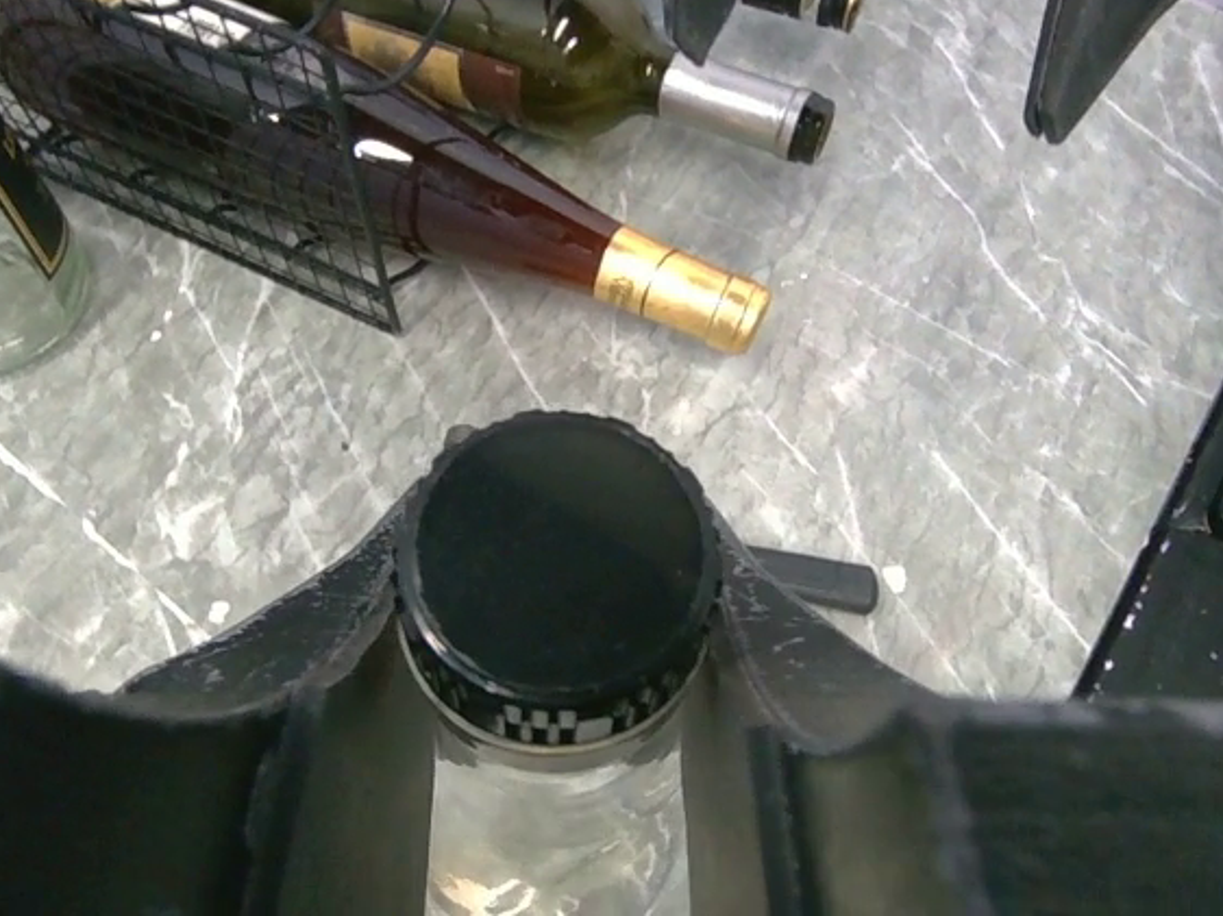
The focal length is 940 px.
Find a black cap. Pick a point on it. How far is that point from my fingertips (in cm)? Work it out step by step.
Where the fingertips would meet: at (577, 510), depth ≈ 14.9 cm
Black cap: at (558, 558), depth ≈ 10.2 cm
Forward = object depth − fingertip depth = 10.2 − 14.9 = -4.7 cm
Right of the fingertips ≈ 0.0 cm
Down from the fingertips ≈ 0.0 cm
Total distance = √(forward² + right² + down²) = √((-4.7)² + 0.0² + 0.0²) = 4.7 cm
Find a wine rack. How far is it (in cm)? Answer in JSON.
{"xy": [320, 246], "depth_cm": 40.0}
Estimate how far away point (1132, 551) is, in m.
0.366
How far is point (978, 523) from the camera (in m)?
0.366
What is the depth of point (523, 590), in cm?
9.9
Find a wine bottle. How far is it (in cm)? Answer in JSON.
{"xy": [159, 77], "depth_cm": 35.3}
